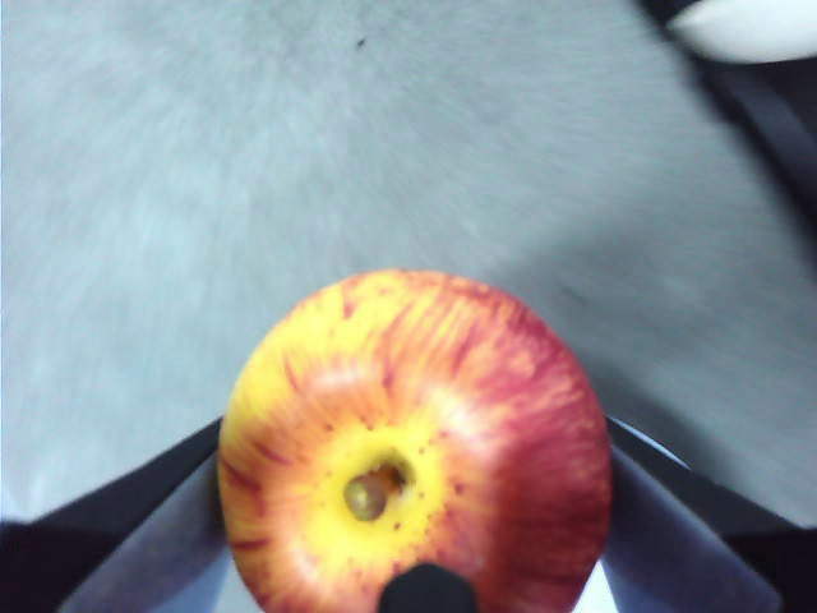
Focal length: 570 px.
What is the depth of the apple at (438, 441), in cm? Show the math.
Real size: about 6.2 cm
Endpoints: (220, 441), (607, 441)
Apparent size = 607 - 220 = 387 px
Distance from the camera = focal length * real size / apparent size = 570 * 6.2 / 387 = 9.1 cm
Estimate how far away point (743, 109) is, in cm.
23.2
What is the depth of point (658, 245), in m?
0.24
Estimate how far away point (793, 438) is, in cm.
24.0
